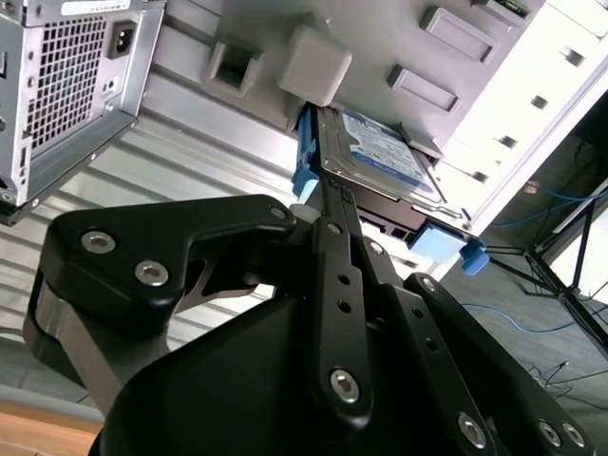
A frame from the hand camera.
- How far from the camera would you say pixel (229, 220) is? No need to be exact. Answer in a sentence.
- I'd say 0.10m.
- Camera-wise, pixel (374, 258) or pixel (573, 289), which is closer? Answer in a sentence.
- Pixel (374, 258) sits closer.
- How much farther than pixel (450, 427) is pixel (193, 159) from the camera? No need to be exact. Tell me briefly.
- by 0.29m
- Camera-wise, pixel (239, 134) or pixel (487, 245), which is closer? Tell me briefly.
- Closer: pixel (239, 134)
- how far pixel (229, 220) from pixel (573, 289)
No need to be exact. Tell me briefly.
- Roughly 1.25m.
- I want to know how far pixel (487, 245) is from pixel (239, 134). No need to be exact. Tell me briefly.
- Roughly 1.28m.
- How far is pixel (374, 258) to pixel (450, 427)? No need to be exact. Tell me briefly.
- 0.06m or so.
